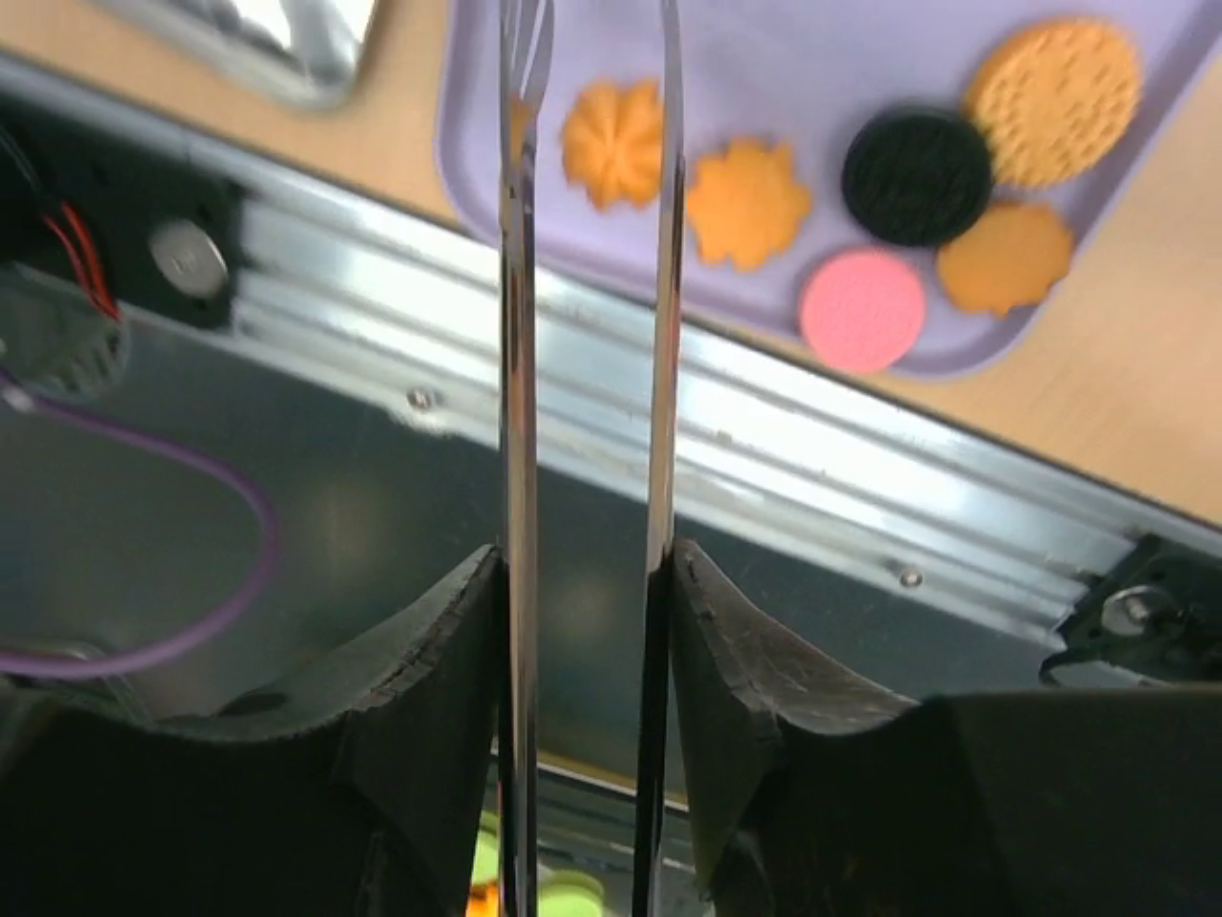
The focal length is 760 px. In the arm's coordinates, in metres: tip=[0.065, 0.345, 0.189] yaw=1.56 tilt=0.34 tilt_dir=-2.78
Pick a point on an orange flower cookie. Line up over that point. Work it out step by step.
Orange flower cookie: at (749, 205)
Going straight down, the gripper lands at: (655, 288)
Gap right in the picture ~ 0.033 m
Gap up in the picture ~ 0.033 m
Picture right, in the arm's axes = (cos(yaw), sin(yaw)) = (cos(1.56), sin(1.56)) = (0.011, 1.000)
Picture up, in the arm's axes = (-sin(yaw), cos(yaw)) = (-1.000, 0.011)
Move = gap right * picture right + gap up * picture up = 0.033 * (0.011, 1.000) + 0.033 * (-1.000, 0.011) = (-0.033, 0.033) m
Goal = tip + move = (0.065, 0.345) + (-0.033, 0.033) = (0.032, 0.378) m
Distance to move = sqrt((-0.033)**2 + 0.033**2) = 0.047 m
Lined up before moving (within 0.02 m)? 0.047 >= 0.02, so no
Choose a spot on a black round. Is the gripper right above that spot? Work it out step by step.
Black round: at (919, 167)
Going straight down, the gripper lands at: (655, 288)
Gap right in the picture ~ 0.084 m
Gap up in the picture ~ 0.048 m
Picture right, in the arm's axes = (cos(yaw), sin(yaw)) = (cos(1.56), sin(1.56)) = (0.011, 1.000)
Picture up, in the arm's axes = (-sin(yaw), cos(yaw)) = (-1.000, 0.011)
Move = gap right * picture right + gap up * picture up = 0.084 * (0.011, 1.000) + 0.048 * (-1.000, 0.011) = (-0.047, 0.085) m
Goal = tip + move = (0.065, 0.345) + (-0.047, 0.085) = (0.018, 0.430) m
Distance to move = sqrt((-0.047)**2 + 0.085**2) = 0.097 m
Lined up (within 0.02 m)? 0.097 >= 0.02, so no
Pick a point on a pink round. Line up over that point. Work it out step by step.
Pink round: at (863, 297)
Going straight down, the gripper lands at: (655, 288)
Gap right in the picture ~ 0.076 m
Gap up in the picture ~ 0.002 m
Picture right, in the arm's axes = (cos(yaw), sin(yaw)) = (cos(1.56), sin(1.56)) = (0.011, 1.000)
Picture up, in the arm's axes = (-sin(yaw), cos(yaw)) = (-1.000, 0.011)
Move = gap right * picture right + gap up * picture up = 0.076 * (0.011, 1.000) + 0.002 * (-1.000, 0.011) = (-0.001, 0.076) m
Goal = tip + move = (0.065, 0.345) + (-0.001, 0.076) = (0.064, 0.421) m
Distance to move = sqrt((-0.001)**2 + 0.076**2) = 0.076 m
Lined up before moving (within 0.02 m)? 0.076 >= 0.02, so no
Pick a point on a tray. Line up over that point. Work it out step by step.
Tray: at (799, 71)
Going straight down, the gripper lands at: (655, 288)
Gap right in the picture ~ 0.045 m
Gap up in the picture ~ 0.073 m
Picture right, in the arm's axes = (cos(yaw), sin(yaw)) = (cos(1.56), sin(1.56)) = (0.011, 1.000)
Picture up, in the arm's axes = (-sin(yaw), cos(yaw)) = (-1.000, 0.011)
Move = gap right * picture right + gap up * picture up = 0.045 * (0.011, 1.000) + 0.073 * (-1.000, 0.011) = (-0.073, 0.046) m
Goal = tip + move = (0.065, 0.345) + (-0.073, 0.046) = (-0.008, 0.391) m
Distance to move = sqrt((-0.073)**2 + 0.046**2) = 0.086 m
Lined up before moving (within 0.02 m)? 0.086 >= 0.02, so no
